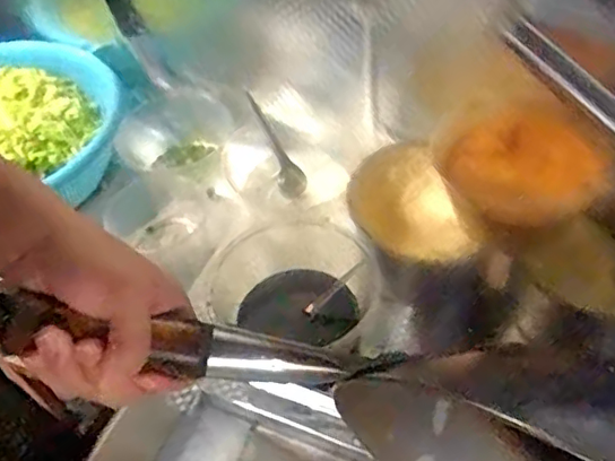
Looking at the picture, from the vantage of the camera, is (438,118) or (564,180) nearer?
(564,180)

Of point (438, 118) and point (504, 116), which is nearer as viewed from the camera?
point (504, 116)

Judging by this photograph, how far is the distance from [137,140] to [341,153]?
0.295m

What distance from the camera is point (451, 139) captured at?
0.709 m

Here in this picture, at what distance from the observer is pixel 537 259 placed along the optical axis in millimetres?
621

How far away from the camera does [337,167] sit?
2.669 ft

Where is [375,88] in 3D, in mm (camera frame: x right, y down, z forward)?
(84, -173, 771)

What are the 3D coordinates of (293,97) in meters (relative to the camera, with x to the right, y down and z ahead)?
(-0.018, -0.176, 0.840)

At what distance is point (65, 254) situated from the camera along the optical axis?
37.2 cm

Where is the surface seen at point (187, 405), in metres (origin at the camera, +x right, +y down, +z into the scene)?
(-0.129, 0.187, 0.686)

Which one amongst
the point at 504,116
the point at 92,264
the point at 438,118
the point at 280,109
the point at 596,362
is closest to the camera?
the point at 92,264

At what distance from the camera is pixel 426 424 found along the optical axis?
1.870ft

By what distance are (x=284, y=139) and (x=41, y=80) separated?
351 mm

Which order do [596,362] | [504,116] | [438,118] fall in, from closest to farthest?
1. [596,362]
2. [504,116]
3. [438,118]

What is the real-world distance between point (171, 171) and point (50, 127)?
0.579ft

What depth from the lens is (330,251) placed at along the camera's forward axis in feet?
2.338

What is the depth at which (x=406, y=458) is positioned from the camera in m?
0.574

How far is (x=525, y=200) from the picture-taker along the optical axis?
667 millimetres

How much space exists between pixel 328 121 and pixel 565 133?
0.313 meters

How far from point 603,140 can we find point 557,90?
2.53 inches

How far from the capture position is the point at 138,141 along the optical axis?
89.4cm

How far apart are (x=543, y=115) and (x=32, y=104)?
66.9 centimetres

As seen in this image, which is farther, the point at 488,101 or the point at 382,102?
the point at 382,102
